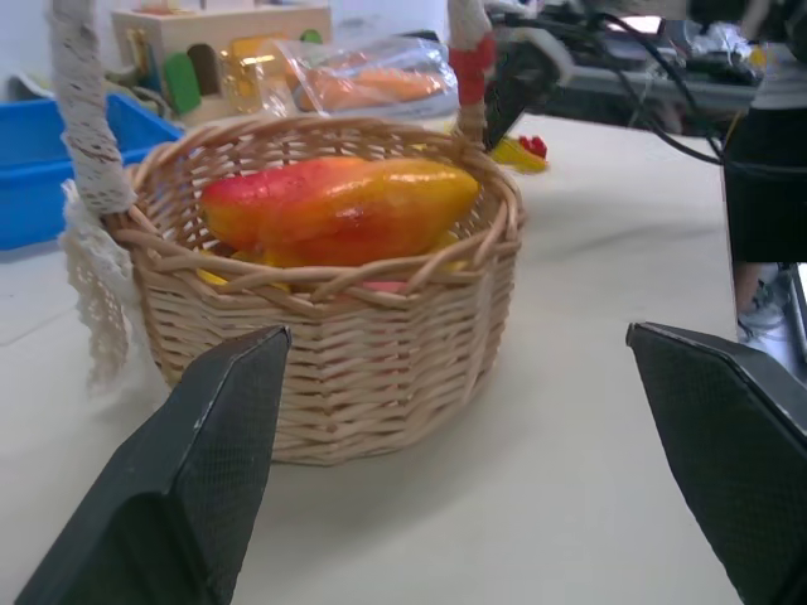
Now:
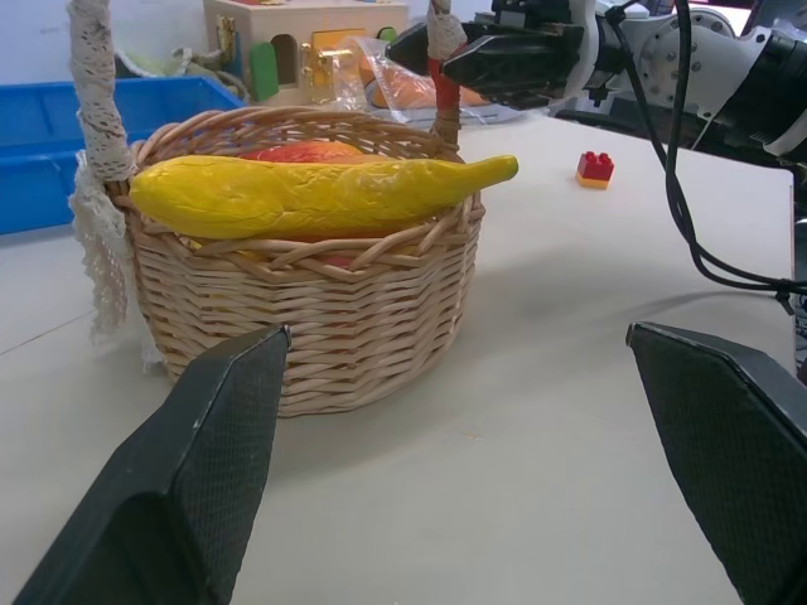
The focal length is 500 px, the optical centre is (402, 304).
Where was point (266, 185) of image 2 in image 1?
moved
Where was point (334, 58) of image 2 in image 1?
[257, 65]
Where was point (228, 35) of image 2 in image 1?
[141, 49]
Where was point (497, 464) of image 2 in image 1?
[457, 462]
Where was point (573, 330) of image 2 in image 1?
[522, 314]
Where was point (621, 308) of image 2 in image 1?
[568, 286]
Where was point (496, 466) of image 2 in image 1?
[456, 464]
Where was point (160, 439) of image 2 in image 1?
on the gripper
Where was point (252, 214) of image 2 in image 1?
moved
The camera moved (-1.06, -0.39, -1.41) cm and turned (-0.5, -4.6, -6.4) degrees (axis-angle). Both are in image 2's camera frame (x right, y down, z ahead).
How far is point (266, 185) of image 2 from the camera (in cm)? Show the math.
In image 1: it moved, so can't triangulate
Estimated depth ≈ 20.0 cm
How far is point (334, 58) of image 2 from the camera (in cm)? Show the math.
In image 1: (257, 65)
Lens distortion: small
Without the rotation = (257, 65) rotated by (0.5, 4.6, 6.4) degrees = (326, 52)
Disparity in x = 326 - 334 = -8 px, too small to triangulate
Estimated depth ≈ 66.8 cm
